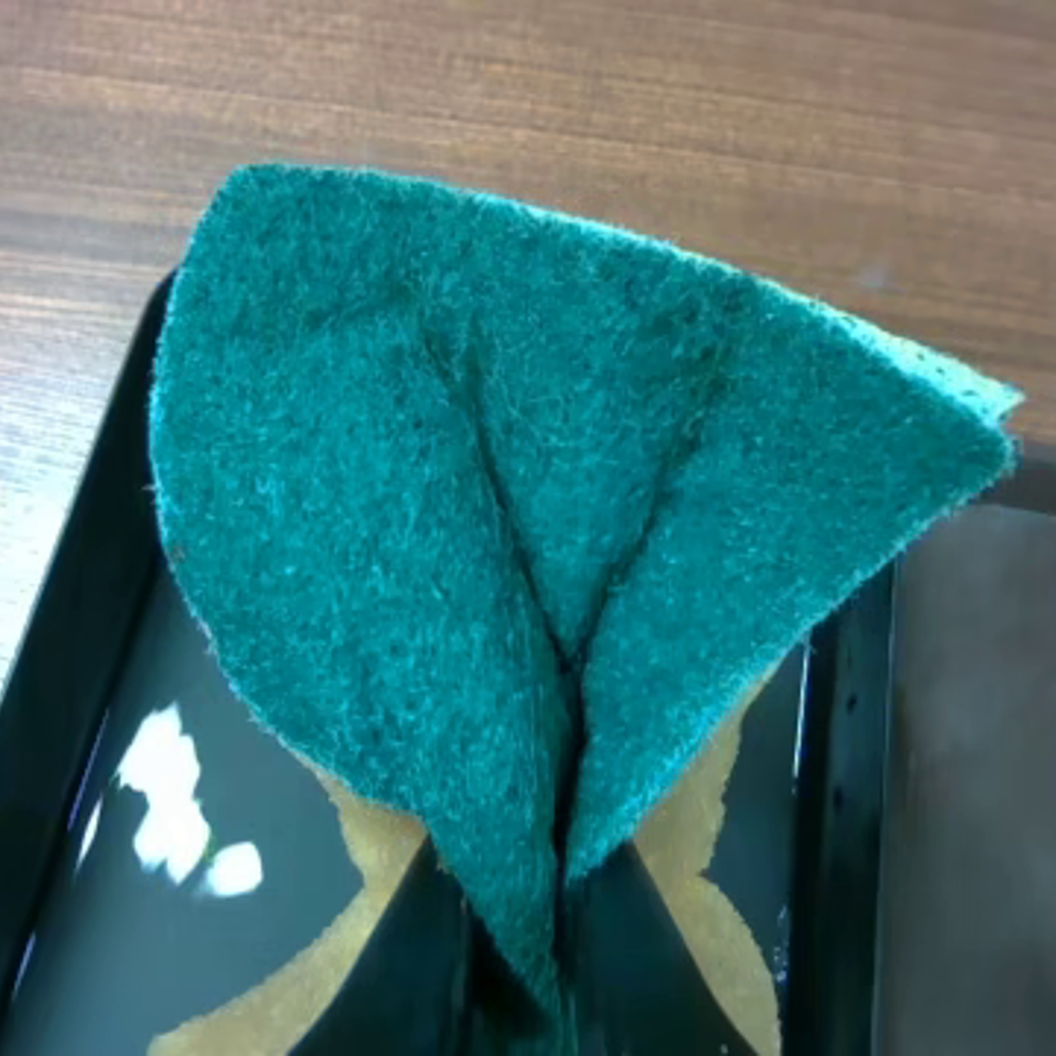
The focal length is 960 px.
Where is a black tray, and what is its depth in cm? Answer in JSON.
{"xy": [71, 954], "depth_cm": 21.5}
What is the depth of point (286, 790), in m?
0.230
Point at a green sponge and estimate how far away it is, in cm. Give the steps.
Position in the image: (547, 459)
Edges: (204, 219), (753, 679)
Size in pixels = √((753 − 204)² + (679 − 219)²) = 716 px
Actual size ≈ 5.7 cm
Distance = focal length × actual size / size in pixels = 960 × 5.7 / 716 = 7.6 cm
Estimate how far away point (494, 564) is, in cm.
8.1
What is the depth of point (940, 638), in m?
0.250
